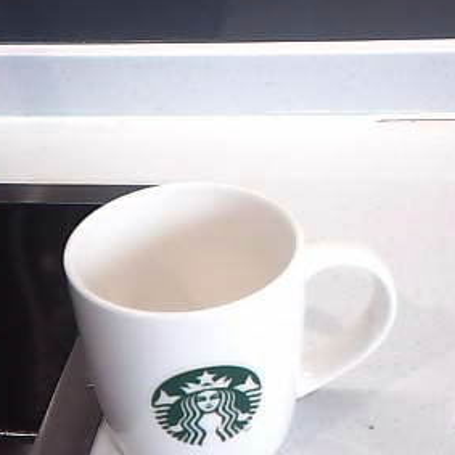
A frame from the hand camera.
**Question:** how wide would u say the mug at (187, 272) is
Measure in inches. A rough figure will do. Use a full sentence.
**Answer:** From the image, the width of the mug at (187, 272) is estimated at 4 in.

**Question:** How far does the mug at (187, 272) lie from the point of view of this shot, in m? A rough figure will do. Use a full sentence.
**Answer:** Relative to the camera, the mug at (187, 272) sits at a depth of 0.31 m.

